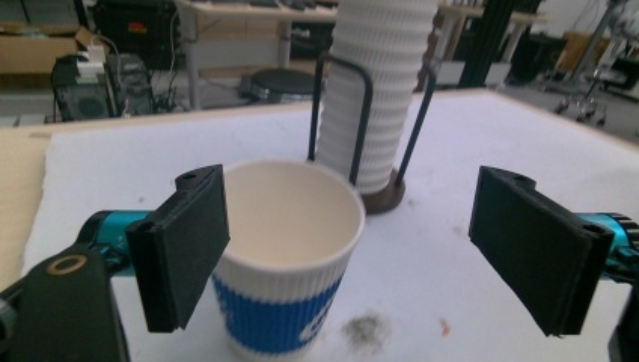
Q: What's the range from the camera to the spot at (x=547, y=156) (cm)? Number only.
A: 47.7
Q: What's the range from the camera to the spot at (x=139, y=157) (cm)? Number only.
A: 33.0
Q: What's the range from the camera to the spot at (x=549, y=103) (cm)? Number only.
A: 313.6
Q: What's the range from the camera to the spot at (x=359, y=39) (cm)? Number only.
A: 23.9
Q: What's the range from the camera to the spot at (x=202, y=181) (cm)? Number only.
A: 8.9
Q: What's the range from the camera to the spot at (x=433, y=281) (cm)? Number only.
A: 24.1
